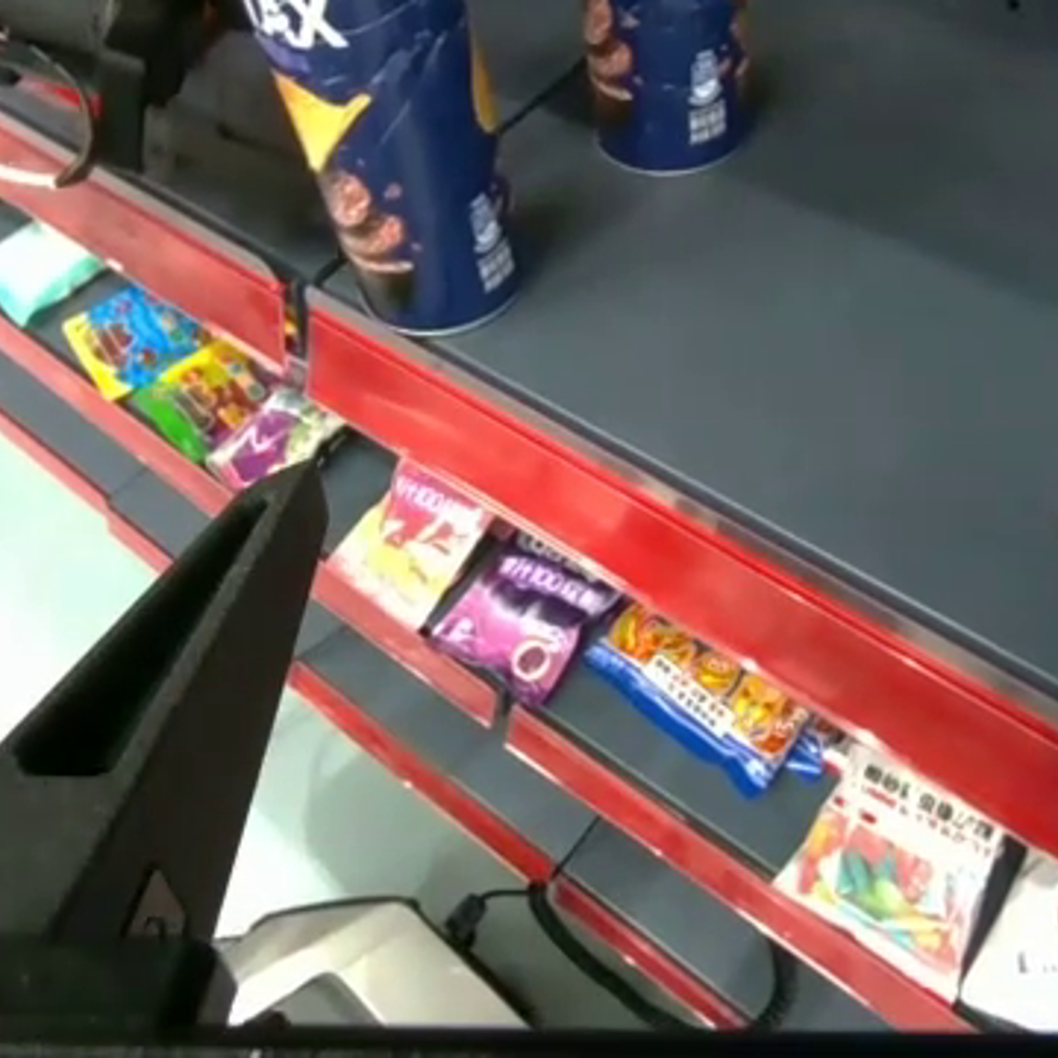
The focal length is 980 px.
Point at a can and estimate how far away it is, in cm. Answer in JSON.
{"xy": [374, 60], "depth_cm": 26.6}
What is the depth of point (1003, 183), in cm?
38.3
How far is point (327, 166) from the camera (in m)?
0.30
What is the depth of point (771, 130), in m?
0.41
